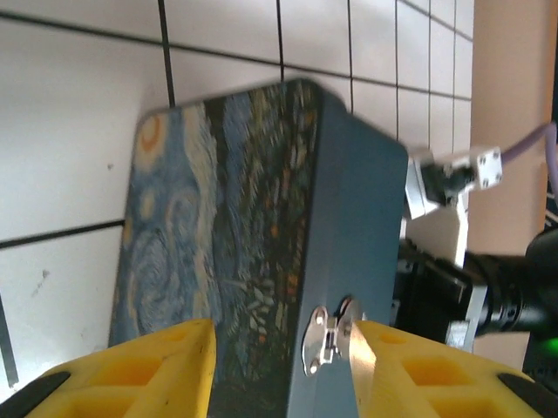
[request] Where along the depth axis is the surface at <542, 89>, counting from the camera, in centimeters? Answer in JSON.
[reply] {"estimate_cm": 59.3}
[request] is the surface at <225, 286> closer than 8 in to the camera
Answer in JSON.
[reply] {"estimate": true}
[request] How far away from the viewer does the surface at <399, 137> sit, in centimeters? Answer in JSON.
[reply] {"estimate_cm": 42.7}
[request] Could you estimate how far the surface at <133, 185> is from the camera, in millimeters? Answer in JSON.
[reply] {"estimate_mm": 191}
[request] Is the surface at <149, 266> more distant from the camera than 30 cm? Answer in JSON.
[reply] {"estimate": false}
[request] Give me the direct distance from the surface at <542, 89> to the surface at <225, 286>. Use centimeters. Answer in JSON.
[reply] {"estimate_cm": 70.8}
